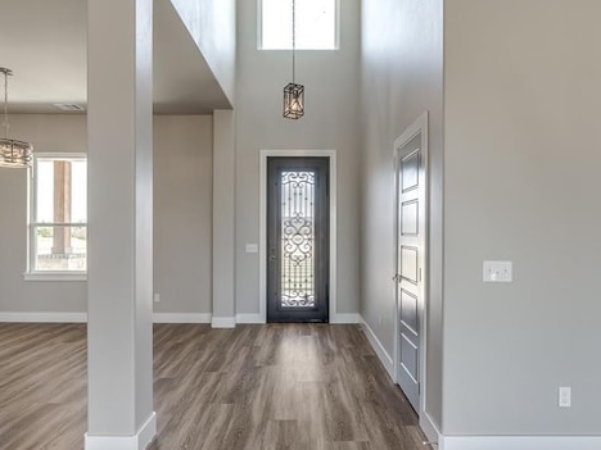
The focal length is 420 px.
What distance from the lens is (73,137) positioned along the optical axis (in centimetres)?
620

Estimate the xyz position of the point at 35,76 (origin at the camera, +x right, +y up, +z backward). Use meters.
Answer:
(-2.92, 1.63, -4.66)

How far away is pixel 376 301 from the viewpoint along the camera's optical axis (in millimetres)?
4908

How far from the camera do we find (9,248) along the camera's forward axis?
6.12 m

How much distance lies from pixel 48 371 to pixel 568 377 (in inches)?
169

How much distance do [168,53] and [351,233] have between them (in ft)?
11.5

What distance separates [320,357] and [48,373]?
8.81 feet

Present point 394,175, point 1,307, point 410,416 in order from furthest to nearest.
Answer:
point 1,307 → point 394,175 → point 410,416

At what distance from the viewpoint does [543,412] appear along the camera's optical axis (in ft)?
8.19

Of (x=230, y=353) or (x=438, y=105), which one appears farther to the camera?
(x=230, y=353)

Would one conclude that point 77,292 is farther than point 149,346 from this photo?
Yes

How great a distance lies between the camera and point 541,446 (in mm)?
2476

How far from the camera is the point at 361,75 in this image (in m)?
6.24

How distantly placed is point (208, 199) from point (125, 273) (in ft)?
12.6

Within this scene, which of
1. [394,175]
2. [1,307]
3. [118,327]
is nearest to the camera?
[118,327]

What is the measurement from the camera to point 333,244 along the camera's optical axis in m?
6.23

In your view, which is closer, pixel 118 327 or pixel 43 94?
pixel 118 327

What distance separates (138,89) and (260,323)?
4.30 metres

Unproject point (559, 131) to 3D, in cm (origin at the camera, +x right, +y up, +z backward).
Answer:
(152, 55, -253)

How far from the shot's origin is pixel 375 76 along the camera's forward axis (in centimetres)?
511

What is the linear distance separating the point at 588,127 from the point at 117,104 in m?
2.75

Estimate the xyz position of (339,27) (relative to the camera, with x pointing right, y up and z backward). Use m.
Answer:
(0.58, 2.96, -6.46)

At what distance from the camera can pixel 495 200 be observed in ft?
8.22
